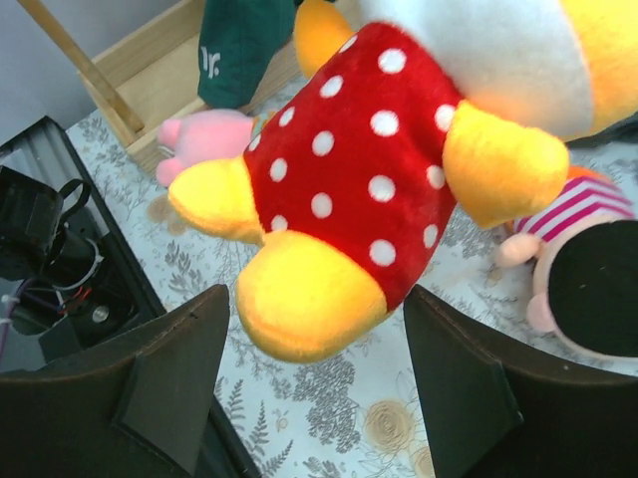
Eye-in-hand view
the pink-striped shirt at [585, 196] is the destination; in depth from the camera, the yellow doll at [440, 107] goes farther
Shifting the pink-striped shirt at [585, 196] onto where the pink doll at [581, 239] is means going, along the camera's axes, 1.4 cm left, 3.3 cm down and 1.6 cm back.
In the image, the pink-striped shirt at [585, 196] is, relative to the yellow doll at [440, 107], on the right.
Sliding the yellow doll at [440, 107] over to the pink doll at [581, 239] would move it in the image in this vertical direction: down.
